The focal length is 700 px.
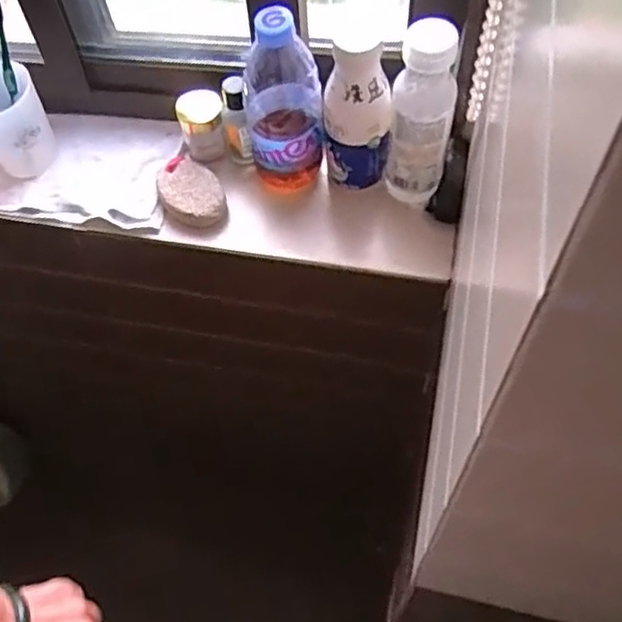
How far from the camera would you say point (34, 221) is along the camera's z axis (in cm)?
72.1

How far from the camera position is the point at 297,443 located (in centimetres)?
153.8

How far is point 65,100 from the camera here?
745 mm

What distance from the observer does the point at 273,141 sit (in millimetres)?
643

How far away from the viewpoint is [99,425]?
1.51 metres

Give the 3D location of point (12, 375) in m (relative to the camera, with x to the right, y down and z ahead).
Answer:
(-0.532, 0.116, 1.187)

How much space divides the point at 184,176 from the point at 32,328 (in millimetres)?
444

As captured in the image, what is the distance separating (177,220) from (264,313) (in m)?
0.16

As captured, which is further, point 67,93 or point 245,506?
point 245,506

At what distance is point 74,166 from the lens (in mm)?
726

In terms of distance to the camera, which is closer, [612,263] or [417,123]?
[612,263]

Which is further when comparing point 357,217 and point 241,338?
point 241,338

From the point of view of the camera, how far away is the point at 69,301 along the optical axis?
0.88 metres

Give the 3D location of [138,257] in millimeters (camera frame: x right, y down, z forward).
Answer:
(-188, -58, 735)

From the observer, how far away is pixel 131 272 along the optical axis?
76.9cm

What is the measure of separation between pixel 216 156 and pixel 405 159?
20.5 cm

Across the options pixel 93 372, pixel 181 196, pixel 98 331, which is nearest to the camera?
pixel 181 196

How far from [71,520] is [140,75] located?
119.4cm

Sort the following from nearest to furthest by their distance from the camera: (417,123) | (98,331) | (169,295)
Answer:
(417,123)
(169,295)
(98,331)

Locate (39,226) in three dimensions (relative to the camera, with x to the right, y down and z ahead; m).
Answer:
(-0.301, -0.093, 0.734)

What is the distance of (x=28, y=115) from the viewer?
664mm

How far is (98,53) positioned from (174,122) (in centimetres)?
11.0

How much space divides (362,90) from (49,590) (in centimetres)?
48.9
